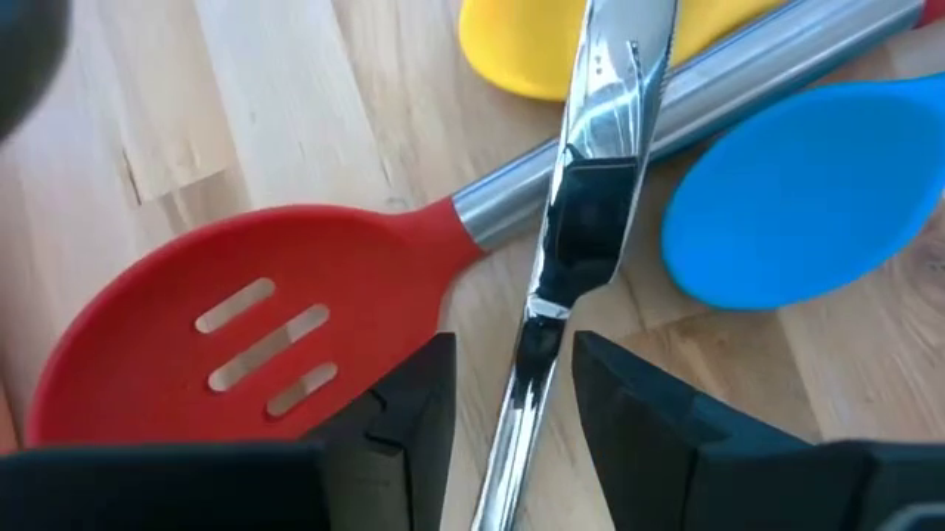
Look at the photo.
Query: Going from the top of the image toward the bottom, which do you get to later: the blue spoon at x=805, y=193 or the yellow spoon at x=532, y=52?
Result: the blue spoon
Query: If a scanner read the photo column by column starting from the right, which would it reach first: the yellow spoon at x=532, y=52 or the blue spoon at x=805, y=193?
Result: the blue spoon
Query: Is pulling the blue spoon at x=805, y=193 to the right in the photo a way to move it away from the red slotted spoon at x=253, y=332?
Result: yes
Query: Ranked by vertical place in the image, with rank 1 nearest the top edge, which of the blue spoon at x=805, y=193 or the yellow spoon at x=532, y=52 has the lower-numbered rank?
Result: the yellow spoon
